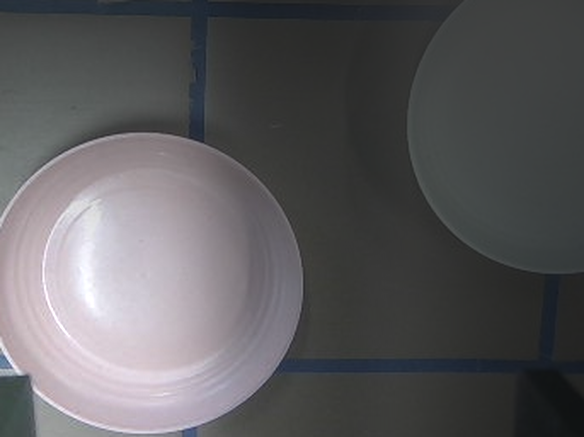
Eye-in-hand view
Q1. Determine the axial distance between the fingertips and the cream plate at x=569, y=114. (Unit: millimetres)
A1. 356

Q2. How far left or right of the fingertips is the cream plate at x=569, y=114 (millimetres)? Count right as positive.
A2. 218

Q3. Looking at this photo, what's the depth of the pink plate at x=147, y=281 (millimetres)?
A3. 524

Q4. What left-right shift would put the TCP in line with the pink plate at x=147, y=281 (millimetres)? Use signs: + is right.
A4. -56

